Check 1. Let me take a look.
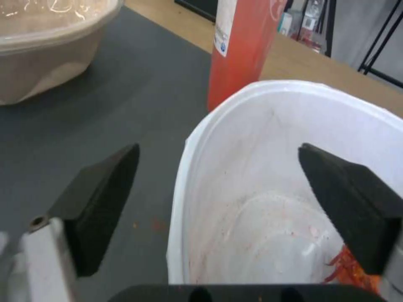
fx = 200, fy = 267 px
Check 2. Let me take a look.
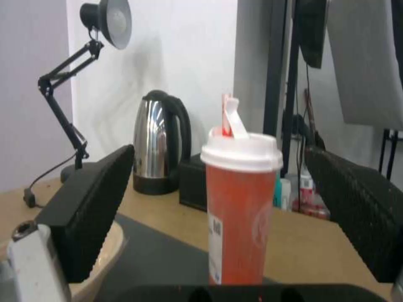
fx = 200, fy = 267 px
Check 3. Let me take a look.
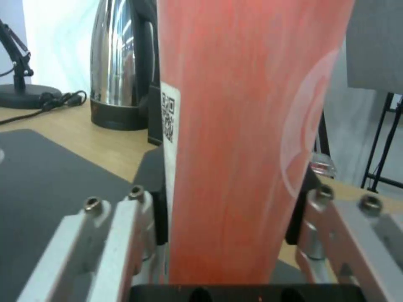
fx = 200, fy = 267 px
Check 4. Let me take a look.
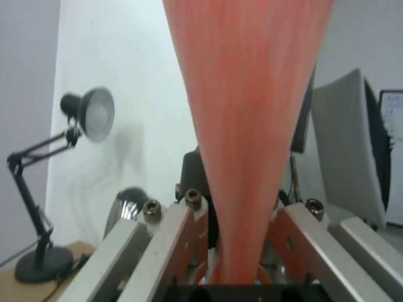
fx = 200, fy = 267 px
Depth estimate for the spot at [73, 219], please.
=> approximately 891 mm
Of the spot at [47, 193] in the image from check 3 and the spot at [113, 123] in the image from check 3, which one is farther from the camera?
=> the spot at [113, 123] in the image from check 3
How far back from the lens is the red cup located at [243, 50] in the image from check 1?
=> approximately 204 mm
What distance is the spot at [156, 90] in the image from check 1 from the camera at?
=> approximately 283 mm
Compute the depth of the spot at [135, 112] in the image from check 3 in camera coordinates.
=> approximately 478 mm
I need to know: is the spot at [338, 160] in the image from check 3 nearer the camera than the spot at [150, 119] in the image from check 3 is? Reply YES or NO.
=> NO
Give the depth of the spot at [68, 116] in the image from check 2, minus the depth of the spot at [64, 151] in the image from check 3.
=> 671 mm
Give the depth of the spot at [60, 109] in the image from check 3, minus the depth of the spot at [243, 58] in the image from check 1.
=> 335 mm
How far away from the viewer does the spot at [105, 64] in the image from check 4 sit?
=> approximately 700 mm
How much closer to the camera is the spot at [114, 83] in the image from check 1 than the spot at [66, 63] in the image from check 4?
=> 544 mm
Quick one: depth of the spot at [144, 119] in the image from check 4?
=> approximately 663 mm
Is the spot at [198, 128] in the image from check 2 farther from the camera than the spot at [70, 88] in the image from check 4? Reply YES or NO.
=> NO
